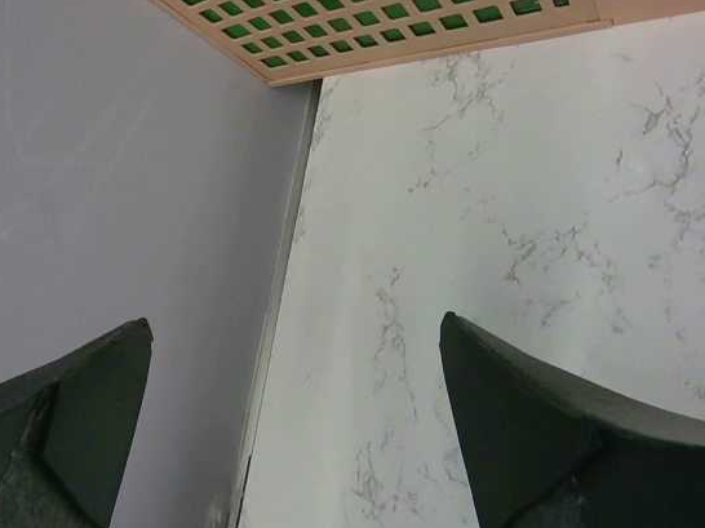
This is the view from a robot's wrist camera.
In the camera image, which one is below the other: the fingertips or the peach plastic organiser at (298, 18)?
the fingertips

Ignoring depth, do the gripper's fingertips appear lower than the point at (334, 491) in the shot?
no

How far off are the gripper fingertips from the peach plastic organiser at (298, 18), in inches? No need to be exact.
10 in

